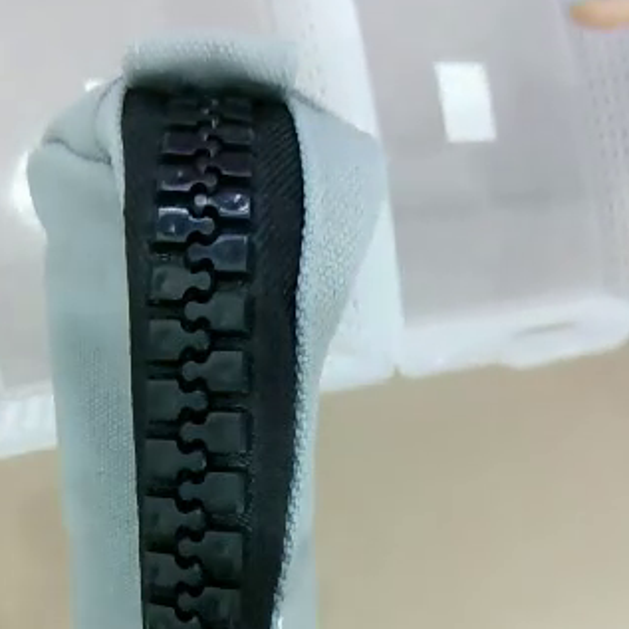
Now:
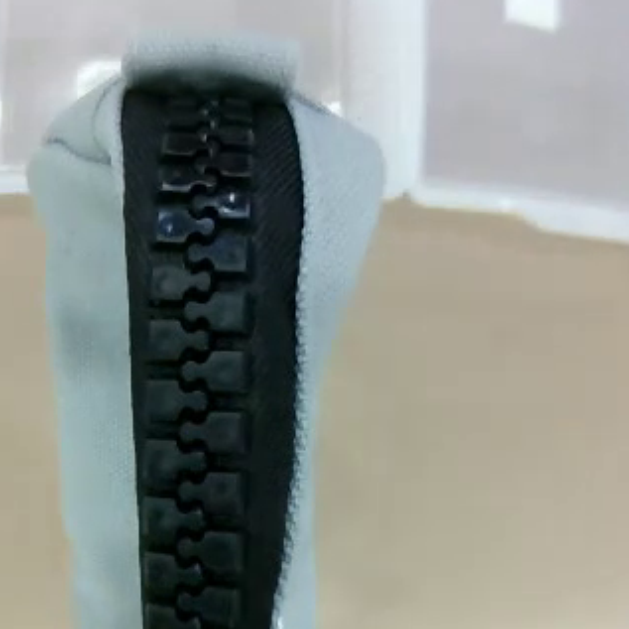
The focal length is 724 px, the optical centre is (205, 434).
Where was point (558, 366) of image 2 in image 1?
[537, 452]
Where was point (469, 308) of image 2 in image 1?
[452, 425]
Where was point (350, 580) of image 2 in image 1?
out of view
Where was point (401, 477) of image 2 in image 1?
[416, 583]
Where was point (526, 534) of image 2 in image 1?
[531, 598]
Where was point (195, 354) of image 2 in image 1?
moved
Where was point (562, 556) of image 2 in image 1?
[565, 607]
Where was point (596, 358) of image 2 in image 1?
[569, 435]
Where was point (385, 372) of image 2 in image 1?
[388, 499]
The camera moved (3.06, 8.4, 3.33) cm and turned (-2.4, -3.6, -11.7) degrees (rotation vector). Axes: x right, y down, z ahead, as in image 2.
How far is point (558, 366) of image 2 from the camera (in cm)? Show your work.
In image 1: (537, 452)
Lens distortion: too large to triangulate
Depth ≈ 41.0 cm
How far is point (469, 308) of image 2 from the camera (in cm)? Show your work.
In image 1: (452, 425)
Lens distortion: too large to triangulate
Depth ≈ 39.6 cm
